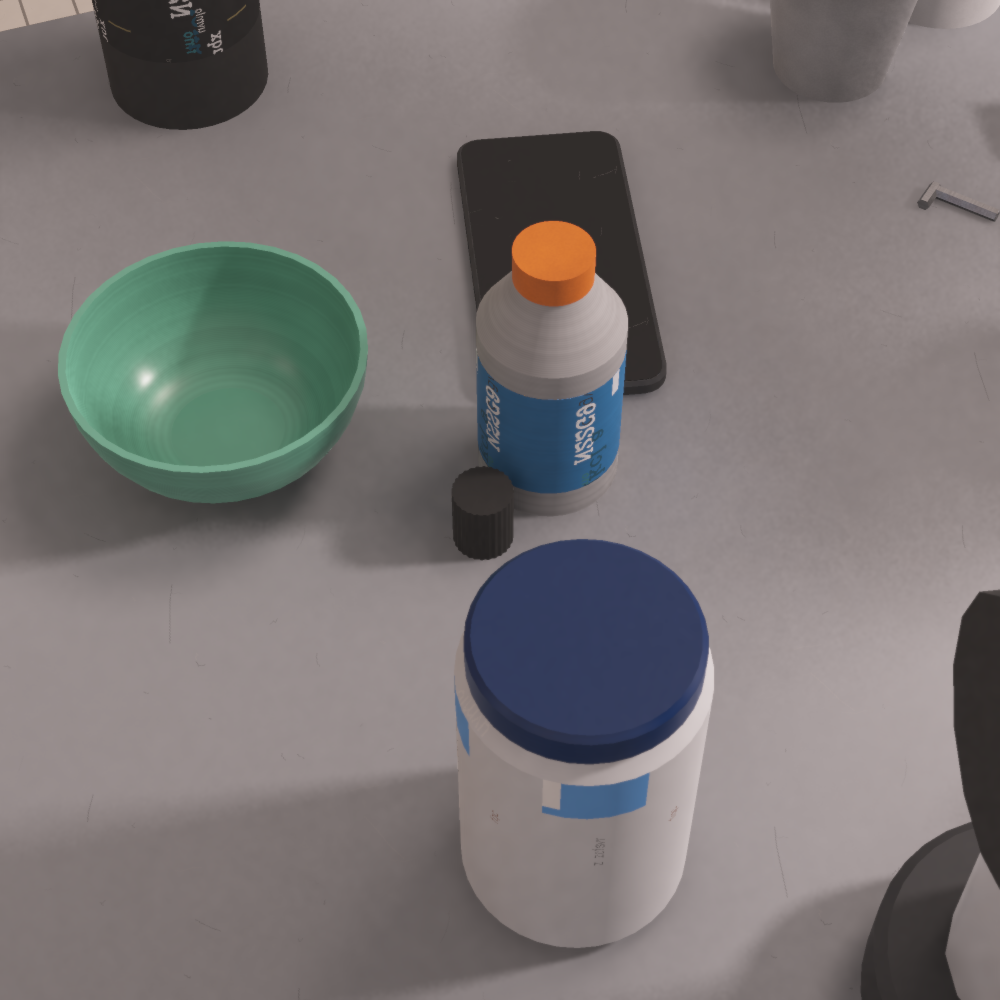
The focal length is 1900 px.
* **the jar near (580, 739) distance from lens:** 21.2 inches
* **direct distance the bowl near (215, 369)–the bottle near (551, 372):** 6.9 inches
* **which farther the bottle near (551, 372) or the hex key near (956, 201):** the hex key
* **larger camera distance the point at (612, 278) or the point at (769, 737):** the point at (612, 278)
